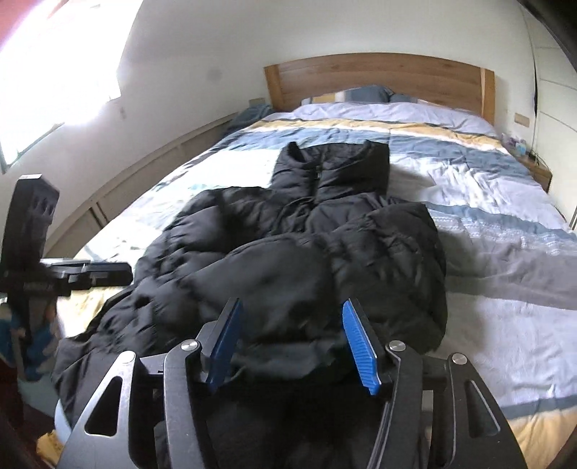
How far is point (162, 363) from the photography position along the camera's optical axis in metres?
0.064

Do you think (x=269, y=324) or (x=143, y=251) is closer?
(x=269, y=324)

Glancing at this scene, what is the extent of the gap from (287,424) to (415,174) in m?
0.642

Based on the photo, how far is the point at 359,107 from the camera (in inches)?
46.28

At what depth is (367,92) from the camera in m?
1.221

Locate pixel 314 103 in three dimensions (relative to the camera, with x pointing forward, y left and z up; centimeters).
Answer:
(140.7, -15.9, 105.0)

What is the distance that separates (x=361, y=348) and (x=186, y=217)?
0.393 meters

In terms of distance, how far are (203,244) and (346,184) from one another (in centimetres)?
31.2

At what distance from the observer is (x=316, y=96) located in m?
1.409

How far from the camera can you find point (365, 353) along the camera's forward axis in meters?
0.074

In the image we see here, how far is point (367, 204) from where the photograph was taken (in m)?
0.382

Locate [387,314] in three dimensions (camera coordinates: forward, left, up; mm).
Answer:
(187, -89, -66)

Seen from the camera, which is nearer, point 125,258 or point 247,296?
point 247,296

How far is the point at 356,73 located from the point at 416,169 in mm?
1209

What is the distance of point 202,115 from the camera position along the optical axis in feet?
4.963

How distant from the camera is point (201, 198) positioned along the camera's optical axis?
0.417 meters

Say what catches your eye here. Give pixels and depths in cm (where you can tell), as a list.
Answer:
- black puffer jacket [307,260]: 21.4 cm
- striped duvet [486,201]

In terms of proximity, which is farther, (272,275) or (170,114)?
(170,114)
